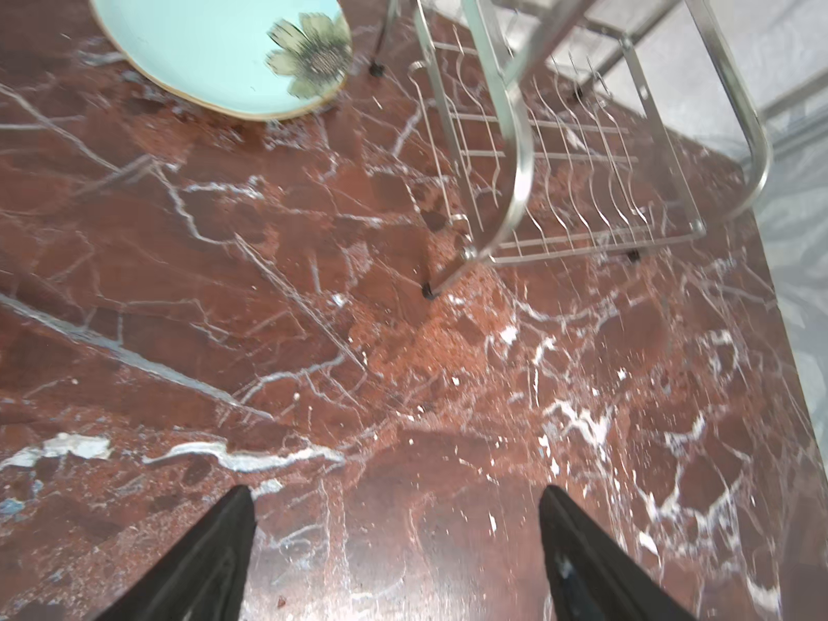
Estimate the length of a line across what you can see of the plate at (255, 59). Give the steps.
Actual size ≈ 17.6 cm
Edges: (128, 60), (351, 60)
Size in pixels = 351 − 128 = 223 px
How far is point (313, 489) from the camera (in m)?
0.25
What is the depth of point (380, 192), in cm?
33.3
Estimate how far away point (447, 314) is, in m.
0.33
